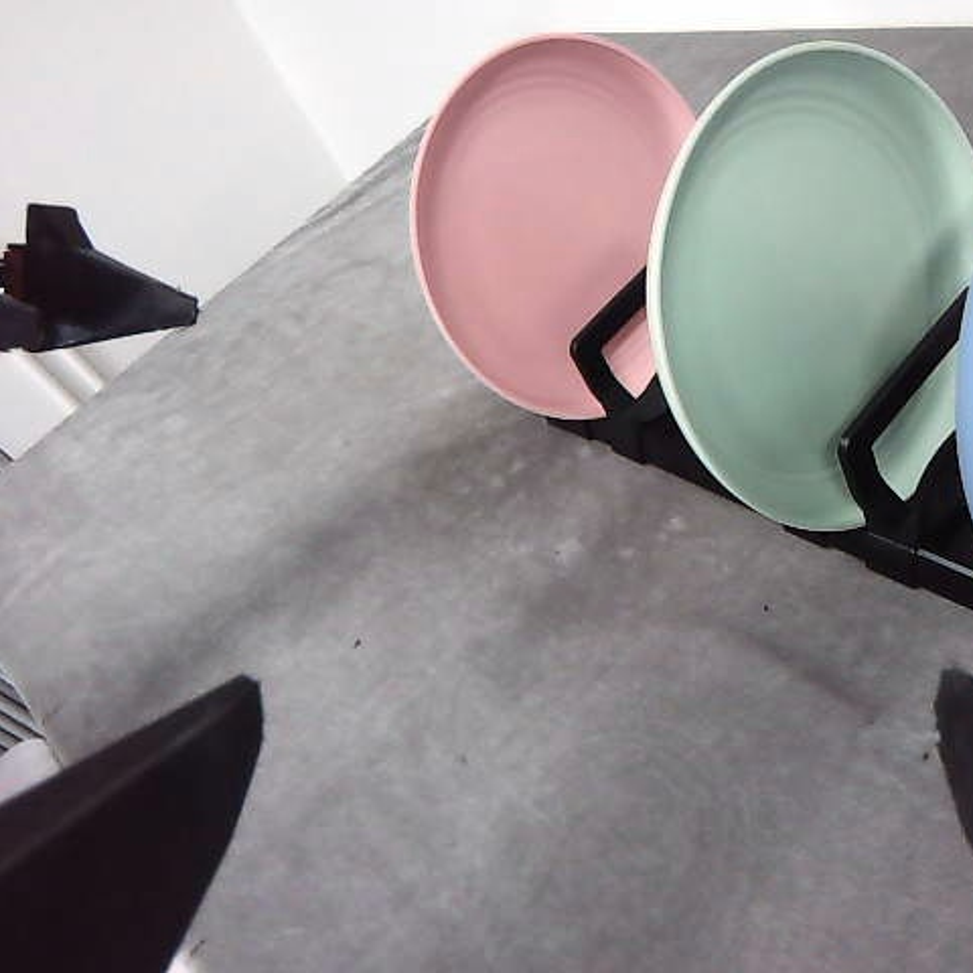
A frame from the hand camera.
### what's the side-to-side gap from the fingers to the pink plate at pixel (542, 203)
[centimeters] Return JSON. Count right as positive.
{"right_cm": -3.1}

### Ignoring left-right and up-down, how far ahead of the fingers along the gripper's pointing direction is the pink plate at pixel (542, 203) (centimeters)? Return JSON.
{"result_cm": 42.9}

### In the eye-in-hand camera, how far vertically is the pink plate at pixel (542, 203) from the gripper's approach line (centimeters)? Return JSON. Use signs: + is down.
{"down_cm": -3.3}

